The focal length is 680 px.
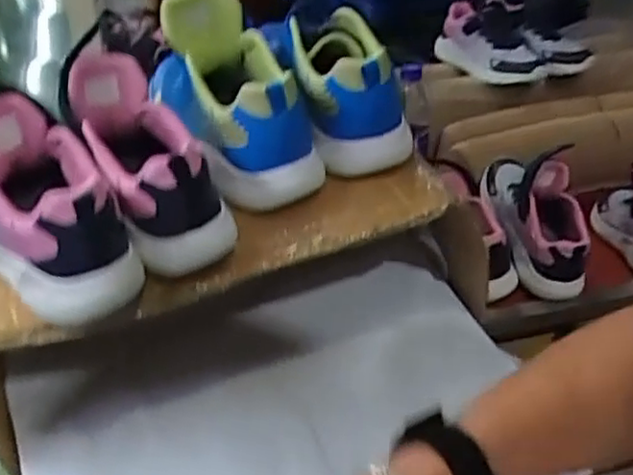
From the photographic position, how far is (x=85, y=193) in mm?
415

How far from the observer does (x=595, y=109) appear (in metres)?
1.148

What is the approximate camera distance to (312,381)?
576 mm

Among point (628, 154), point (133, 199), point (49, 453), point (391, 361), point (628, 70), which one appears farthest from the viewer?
point (628, 70)

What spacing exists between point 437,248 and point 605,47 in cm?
82.9

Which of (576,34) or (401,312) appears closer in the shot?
(401,312)

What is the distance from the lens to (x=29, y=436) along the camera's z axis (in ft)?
1.721

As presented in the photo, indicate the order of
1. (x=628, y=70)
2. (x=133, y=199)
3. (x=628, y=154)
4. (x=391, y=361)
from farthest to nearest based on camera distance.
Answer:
(x=628, y=70) > (x=628, y=154) > (x=391, y=361) > (x=133, y=199)

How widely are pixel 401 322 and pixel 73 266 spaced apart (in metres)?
0.302

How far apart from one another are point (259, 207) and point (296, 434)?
18.1 centimetres

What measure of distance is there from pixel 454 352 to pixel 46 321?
0.338m

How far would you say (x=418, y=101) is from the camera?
3.411ft

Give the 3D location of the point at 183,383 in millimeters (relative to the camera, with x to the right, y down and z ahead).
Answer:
(-114, 126, 585)

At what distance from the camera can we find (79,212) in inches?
16.56

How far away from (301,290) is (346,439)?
161 mm

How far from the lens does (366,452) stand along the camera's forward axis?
539 mm

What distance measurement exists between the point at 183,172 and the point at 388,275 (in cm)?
27.5

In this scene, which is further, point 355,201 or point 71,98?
point 355,201

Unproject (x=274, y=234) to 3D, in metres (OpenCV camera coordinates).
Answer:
(-0.033, -0.003, 0.527)

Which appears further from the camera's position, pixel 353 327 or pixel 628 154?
pixel 628 154

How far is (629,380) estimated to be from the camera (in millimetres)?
357

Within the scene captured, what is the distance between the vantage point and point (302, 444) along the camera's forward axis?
533 millimetres

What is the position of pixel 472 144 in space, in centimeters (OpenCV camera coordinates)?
(23.0, -13.7, 102.8)
